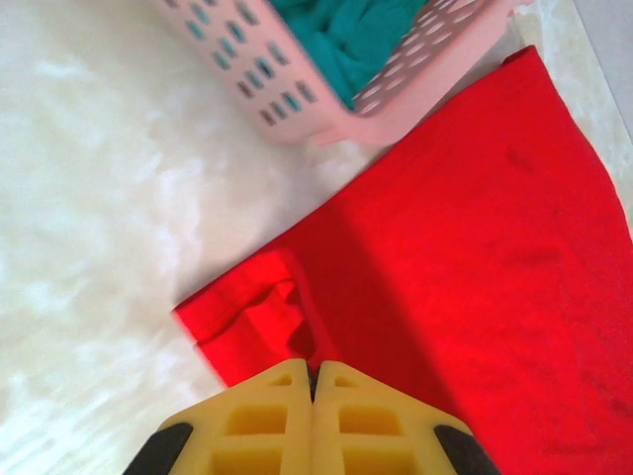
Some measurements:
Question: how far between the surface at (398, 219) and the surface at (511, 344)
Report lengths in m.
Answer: 0.133

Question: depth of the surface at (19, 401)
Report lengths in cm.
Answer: 15.8

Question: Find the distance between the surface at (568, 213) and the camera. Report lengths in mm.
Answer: 285

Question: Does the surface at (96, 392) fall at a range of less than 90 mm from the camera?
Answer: No.

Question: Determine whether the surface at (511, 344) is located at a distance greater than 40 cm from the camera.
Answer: No.

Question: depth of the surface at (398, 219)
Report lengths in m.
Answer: 0.228

